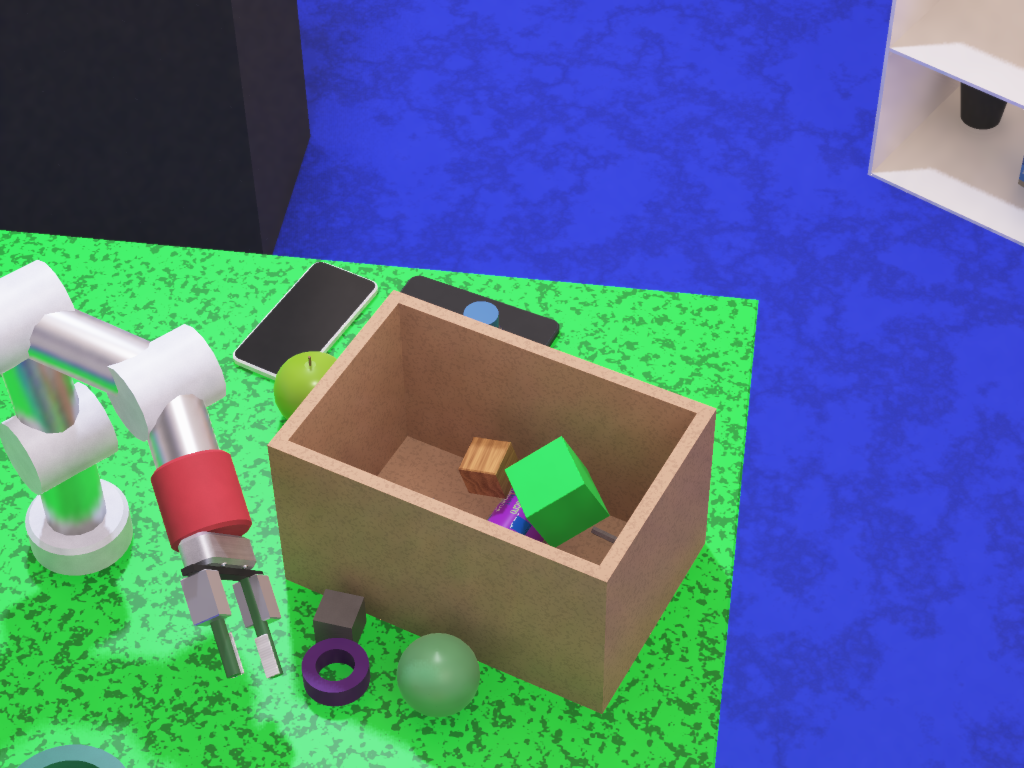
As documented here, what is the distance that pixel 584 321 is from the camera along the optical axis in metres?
2.05

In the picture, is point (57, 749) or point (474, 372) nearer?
point (57, 749)

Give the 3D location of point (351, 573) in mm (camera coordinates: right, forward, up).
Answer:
(-132, 1783, -156)

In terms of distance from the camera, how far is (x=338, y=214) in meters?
3.08

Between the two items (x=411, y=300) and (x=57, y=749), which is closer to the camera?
(x=57, y=749)

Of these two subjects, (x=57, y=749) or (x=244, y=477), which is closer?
(x=57, y=749)

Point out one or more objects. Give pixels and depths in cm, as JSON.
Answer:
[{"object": "cube", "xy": [556, 492], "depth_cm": 174.8}]

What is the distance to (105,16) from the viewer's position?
8.859 feet

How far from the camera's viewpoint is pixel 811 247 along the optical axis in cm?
302.2

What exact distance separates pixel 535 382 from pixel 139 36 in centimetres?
111.7

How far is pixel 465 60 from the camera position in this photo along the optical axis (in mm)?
3320

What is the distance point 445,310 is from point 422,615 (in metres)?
0.26

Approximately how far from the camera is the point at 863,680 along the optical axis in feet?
8.24

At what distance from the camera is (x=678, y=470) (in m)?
1.70

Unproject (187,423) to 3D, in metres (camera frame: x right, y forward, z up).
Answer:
(-0.251, 1.674, -0.031)

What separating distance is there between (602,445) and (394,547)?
21.0 cm

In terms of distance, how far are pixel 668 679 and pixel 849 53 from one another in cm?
177.3

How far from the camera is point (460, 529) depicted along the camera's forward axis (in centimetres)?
166.4
